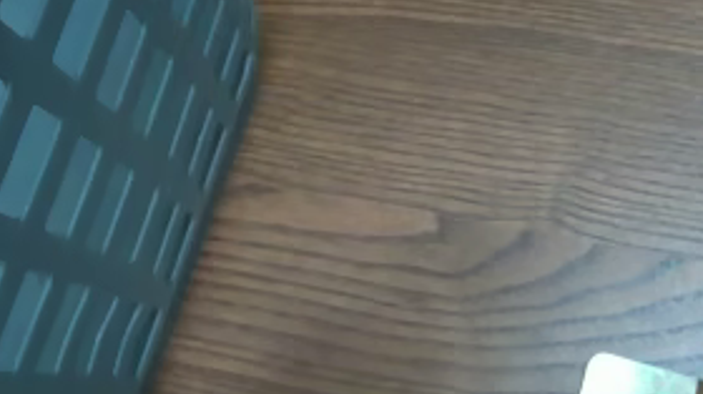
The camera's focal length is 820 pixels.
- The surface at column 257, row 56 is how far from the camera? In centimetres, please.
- About 36.1 cm from the camera.
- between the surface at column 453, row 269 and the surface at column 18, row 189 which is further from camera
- The surface at column 453, row 269 is deeper.
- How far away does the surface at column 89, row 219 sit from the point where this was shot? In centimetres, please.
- About 25.9 cm from the camera.
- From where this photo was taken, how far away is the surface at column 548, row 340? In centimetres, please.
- Maybe 32.5 cm.
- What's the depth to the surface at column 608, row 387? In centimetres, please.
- Maybe 31.4 cm.
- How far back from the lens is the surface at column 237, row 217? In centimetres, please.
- The surface at column 237, row 217 sits about 36.7 cm away.
